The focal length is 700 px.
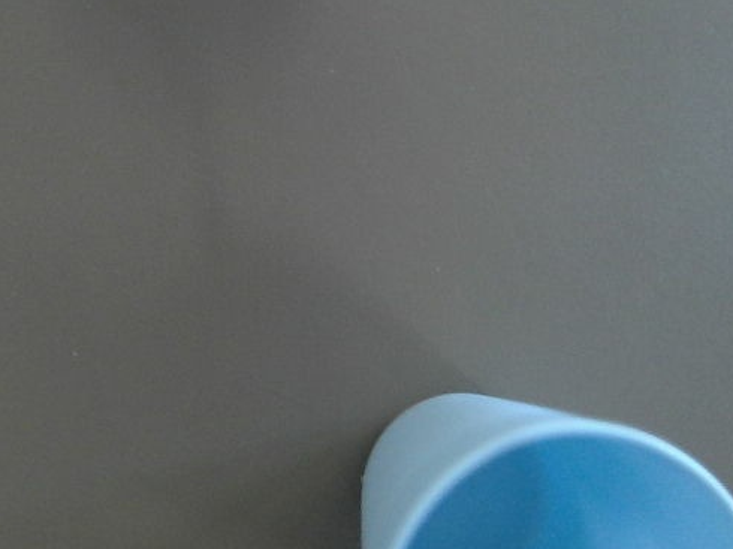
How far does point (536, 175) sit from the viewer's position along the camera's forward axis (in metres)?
0.218

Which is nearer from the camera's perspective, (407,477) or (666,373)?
(407,477)

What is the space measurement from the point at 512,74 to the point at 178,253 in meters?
0.116

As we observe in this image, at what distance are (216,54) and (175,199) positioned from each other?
4.5 centimetres

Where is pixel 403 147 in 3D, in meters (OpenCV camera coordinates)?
(0.011, -0.039, 0.212)

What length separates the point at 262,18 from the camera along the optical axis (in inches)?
8.13

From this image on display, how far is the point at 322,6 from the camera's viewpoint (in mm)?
209

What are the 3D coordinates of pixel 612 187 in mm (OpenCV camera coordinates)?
(77, -27, 222)

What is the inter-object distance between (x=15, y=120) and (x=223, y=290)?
0.077 m

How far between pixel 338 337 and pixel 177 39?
10.1 cm

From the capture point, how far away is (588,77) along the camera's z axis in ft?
0.728

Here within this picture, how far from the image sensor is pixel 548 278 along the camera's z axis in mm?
218

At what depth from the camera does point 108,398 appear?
19.7cm

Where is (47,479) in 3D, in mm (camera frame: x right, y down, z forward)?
(-90, 58, 194)

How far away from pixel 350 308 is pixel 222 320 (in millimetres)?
38

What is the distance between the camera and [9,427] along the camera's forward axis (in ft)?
0.632

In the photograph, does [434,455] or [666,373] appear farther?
[666,373]

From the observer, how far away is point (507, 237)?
0.216 m

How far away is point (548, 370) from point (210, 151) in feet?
0.400

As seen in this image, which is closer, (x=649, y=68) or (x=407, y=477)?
(x=407, y=477)

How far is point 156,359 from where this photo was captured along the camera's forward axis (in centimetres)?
19.9
